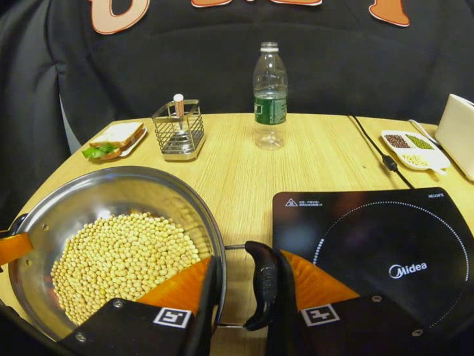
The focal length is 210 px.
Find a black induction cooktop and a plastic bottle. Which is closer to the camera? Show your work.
Black induction cooktop: pixel (384, 251), depth ≈ 16.9 cm
Plastic bottle: pixel (269, 95), depth ≈ 37.6 cm
Depths: 16.9 < 37.6
Closer: black induction cooktop
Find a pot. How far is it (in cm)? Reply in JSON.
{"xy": [116, 209], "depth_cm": 24.2}
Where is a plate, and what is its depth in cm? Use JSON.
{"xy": [136, 142], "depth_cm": 48.8}
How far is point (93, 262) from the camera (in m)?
0.175
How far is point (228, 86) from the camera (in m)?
0.619
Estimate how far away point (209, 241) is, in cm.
15.7
